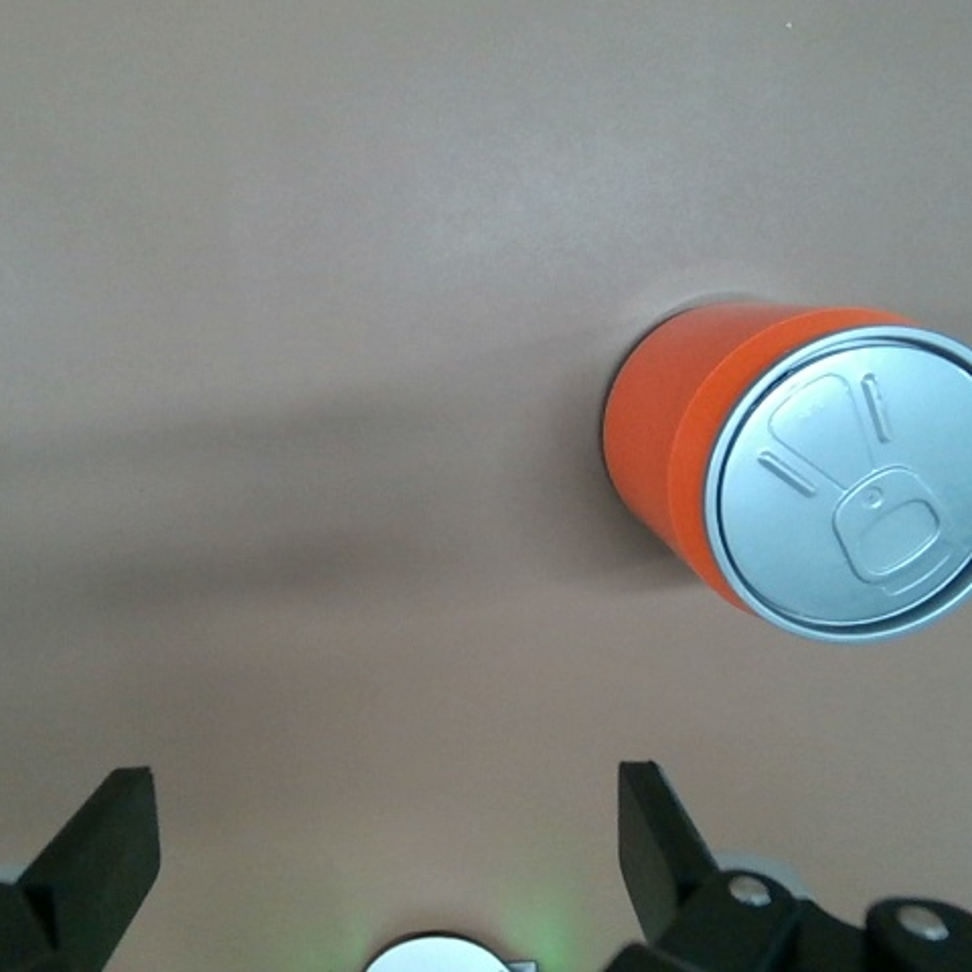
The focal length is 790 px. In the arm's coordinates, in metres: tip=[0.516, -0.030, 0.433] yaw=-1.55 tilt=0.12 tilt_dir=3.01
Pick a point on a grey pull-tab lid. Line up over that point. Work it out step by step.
Grey pull-tab lid: pixel (865, 484)
Where the gripper would land: (429, 433)
Offset right in the picture ≈ 0.222 m
Offset up in the picture ≈ 0.005 m (measured parallel to the ground, though from here the point appears below the landing spot)
Picture right, in the arm's axes = (cos(yaw), sin(yaw)) = (cos(-1.55), sin(-1.55)) = (0.021, -1.000)
Picture up, in the arm's axes = (-sin(yaw), cos(yaw)) = (1.000, 0.021)
Move = offset right × picture right + offset up × picture up = 0.222 × (0.021, -1.000) + 0.005 × (1.000, 0.021) = (0.010, -0.222) m
New position = tip + move = (0.516, -0.030) + (0.010, -0.222) = (0.526, -0.252) m
Distance to move = √(0.010² + (-0.222)²) = 0.222 m
Lined up to begin with (within 0.02 m)? 0.222 ≥ 0.02, so no
